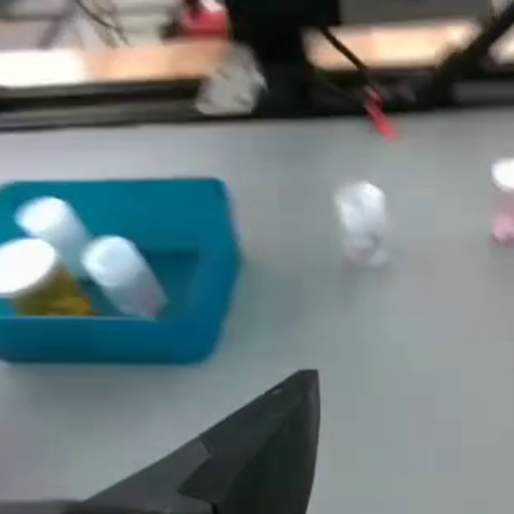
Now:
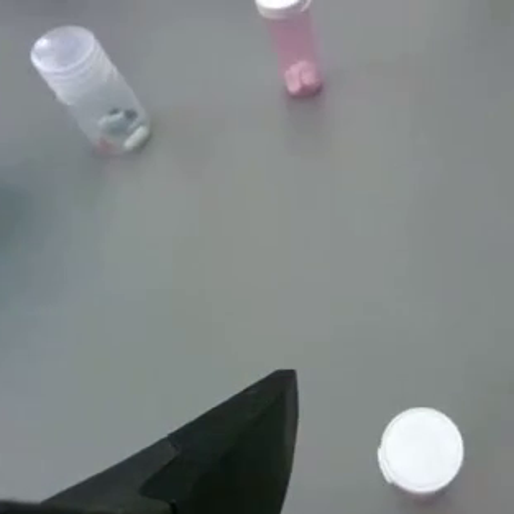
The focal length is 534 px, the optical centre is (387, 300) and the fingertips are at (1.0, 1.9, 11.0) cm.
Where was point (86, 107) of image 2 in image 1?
[359, 235]
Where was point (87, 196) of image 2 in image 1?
[342, 297]
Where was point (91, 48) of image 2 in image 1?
[376, 199]
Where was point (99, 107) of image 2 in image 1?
[364, 234]
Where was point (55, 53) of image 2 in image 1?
[352, 200]
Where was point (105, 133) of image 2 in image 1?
[357, 251]
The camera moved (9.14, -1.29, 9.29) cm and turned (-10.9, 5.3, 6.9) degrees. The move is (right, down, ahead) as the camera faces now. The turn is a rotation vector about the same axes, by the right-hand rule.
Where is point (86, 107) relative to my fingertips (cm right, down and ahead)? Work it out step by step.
Same point in image 1: (359, 235)
Lens distortion: small
With the camera's turn undone = (359, 235) rotated by (10.9, -5.3, -6.9) degrees = (292, 134)
Shift in x = 292 − 86 = 206 px
Pixels from centre = 292 − 387 = -95 px
Depth = (focal length × move right − pixels from centre × move ahead) ÷ shift = (534 × 9.14 − (-95) × 9.29) ÷ 206 = (4880.76 − (-882.55)) ÷ 206 = 5763.31 ÷ 206 = 28.0 cm
Right of the camera ≈ -16.0 cm
Down from the camera ≈ -10.3 cm
From the fingertips = (right, down, depth) − fingertips = (-16.0, -10.3, 28.0) − (1.0, 1.9, 11.0) = (-17.0, -12.2, 17.0) cm
Between the fingers? no
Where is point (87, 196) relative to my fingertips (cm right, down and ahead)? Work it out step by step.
Same point in image 1: (342, 297)
Lens distortion: small
With the camera's turn undone = (342, 297) rotated by (10.9, -5.3, -6.9) degrees = (284, 202)
Shift in x = 284 − 87 = 197 px
Pixels from centre = 284 − 387 = -103 px
Depth = (focal length × move right − pixels from centre × move ahead) ÷ shift = (534 × 9.14 − (-103) × 9.29) ÷ 197 = (4880.76 − (-956.87)) ÷ 197 = 5837.63 ÷ 197 = 29.6 cm
Right of the camera ≈ -16.8 cm
Down from the camera ≈ -5.9 cm
From the fingertips = (right, down, depth) − fingertips = (-16.8, -5.9, 29.6) − (1.0, 1.9, 11.0) = (-17.8, -7.8, 18.6) cm
Between the fingers? no
